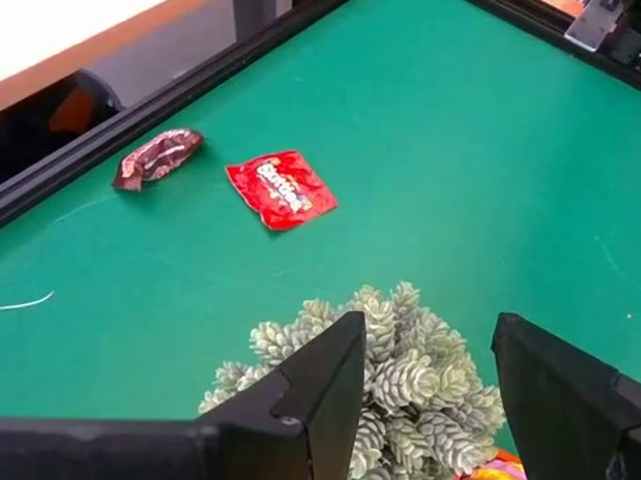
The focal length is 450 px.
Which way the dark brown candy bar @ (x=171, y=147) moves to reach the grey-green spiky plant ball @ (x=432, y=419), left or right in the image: right.
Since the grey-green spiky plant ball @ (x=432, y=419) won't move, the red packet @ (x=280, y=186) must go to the right in the image to meet it.
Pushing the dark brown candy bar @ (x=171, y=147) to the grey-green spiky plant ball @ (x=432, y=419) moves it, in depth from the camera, closer
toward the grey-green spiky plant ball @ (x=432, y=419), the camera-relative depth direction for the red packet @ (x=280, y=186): closer
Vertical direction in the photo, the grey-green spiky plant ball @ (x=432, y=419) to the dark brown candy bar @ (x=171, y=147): up.
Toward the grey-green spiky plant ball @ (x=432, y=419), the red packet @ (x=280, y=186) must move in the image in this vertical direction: down.
